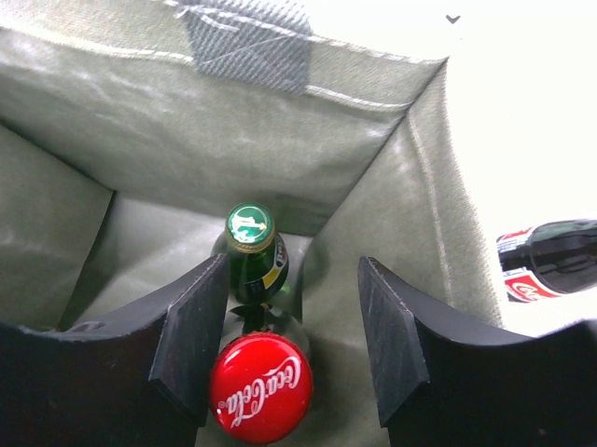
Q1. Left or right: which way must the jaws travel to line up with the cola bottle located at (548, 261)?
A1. right

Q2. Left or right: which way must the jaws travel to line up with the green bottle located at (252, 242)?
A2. left

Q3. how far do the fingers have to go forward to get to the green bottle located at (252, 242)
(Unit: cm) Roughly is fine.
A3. 4 cm

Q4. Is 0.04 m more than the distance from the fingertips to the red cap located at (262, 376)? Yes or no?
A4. no

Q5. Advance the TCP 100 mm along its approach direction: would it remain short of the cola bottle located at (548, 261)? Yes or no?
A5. no

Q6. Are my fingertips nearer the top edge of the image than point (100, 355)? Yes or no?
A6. yes

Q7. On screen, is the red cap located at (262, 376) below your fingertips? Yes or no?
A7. yes

